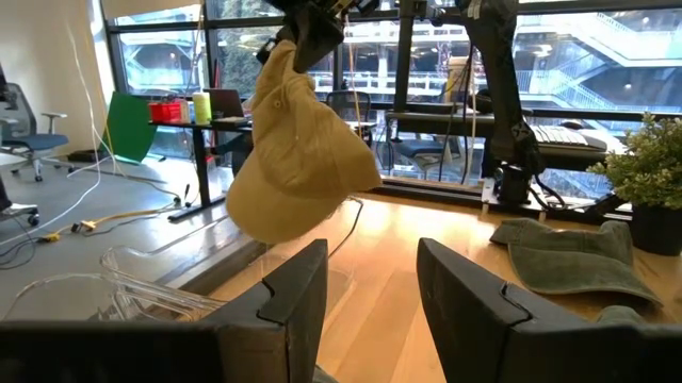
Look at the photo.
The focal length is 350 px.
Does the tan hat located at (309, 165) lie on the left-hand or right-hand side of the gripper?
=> left
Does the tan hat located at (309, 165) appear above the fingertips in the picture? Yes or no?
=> Yes.
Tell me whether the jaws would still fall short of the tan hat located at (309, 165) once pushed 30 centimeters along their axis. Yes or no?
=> No.
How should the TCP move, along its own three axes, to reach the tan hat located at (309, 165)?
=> Left: 4.7 centimeters, down: 3.7 centimeters, forward: 24.6 centimeters.
